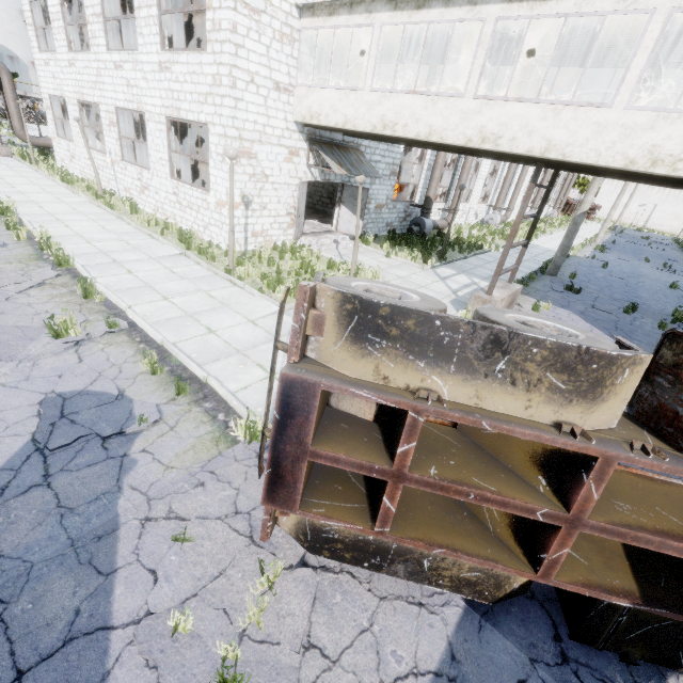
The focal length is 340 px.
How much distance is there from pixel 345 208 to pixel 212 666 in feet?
52.3

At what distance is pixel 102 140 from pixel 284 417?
1134 inches

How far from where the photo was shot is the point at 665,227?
62500 mm

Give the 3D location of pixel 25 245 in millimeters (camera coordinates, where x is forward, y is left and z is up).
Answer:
(9922, 9193, 2775)

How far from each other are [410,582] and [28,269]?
35.9ft

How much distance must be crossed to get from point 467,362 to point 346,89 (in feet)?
36.6

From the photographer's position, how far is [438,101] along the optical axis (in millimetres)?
8984

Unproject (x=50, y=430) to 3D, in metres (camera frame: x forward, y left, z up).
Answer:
(4.61, 3.93, -1.20)

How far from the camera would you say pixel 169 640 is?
9.57 ft

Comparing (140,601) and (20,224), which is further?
(20,224)

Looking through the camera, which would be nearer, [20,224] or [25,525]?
[25,525]

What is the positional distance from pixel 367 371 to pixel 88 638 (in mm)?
3262

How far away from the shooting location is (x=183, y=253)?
11430mm

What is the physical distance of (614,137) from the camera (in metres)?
7.05

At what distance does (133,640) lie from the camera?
2918 mm

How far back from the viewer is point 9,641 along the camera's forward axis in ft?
9.15

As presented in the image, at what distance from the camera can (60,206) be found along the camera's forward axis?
14078 mm

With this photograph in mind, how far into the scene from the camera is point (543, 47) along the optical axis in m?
9.98

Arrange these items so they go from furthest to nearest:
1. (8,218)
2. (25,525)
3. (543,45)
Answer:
1. (8,218)
2. (543,45)
3. (25,525)

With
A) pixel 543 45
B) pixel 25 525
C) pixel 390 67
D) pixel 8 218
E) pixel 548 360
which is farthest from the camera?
pixel 390 67

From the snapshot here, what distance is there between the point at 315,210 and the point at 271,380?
62.5ft

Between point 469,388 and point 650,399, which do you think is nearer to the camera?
point 469,388

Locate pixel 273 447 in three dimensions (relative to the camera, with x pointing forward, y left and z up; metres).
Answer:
(3.00, 0.59, -0.93)
